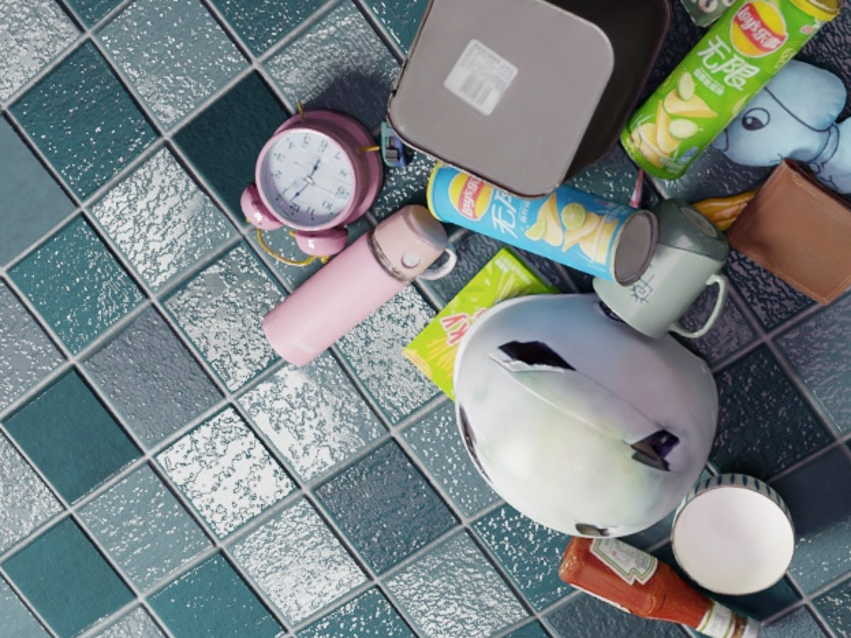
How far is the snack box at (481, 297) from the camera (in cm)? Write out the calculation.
Edges: (531, 268), (424, 375)
Physical span parallel to the image plane ≈ 14.9 cm
Span in pixels = √((531 - 424)² + (375 - 268)²) = 151 px
Focal length ≈ 1250 px
Depth = focal length × physical span / span in pixels = 1250 × 14.9 / 151 = 123.3 cm
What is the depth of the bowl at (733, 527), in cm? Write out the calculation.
Edges: (671, 534), (795, 535)
Physical span parallel to the image plane ≈ 12.0 cm
Span in pixels = √((795 - 671)² + (535 - 534)²) = 124 px
Depth = focal length × physical span / span in pixels = 1250 × 12.0 / 124 = 121.0 cm
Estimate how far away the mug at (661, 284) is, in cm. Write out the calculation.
Edges: (716, 226), (631, 327)
Physical span parallel to the image plane ≈ 11.9 cm
Span in pixels = √((716 - 631)² + (327 - 226)²) = 132 px
Depth = focal length × physical span / span in pixels = 1250 × 11.9 / 132 = 112.7 cm
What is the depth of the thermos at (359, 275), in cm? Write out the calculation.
Edges: (268, 342), (445, 227)
Physical span parallel to the image plane ≈ 20.6 cm
Span in pixels = √((445 - 268)² + (342 - 227)²) = 211 px
Depth = focal length × physical span / span in pixels = 1250 × 20.6 / 211 = 122.0 cm
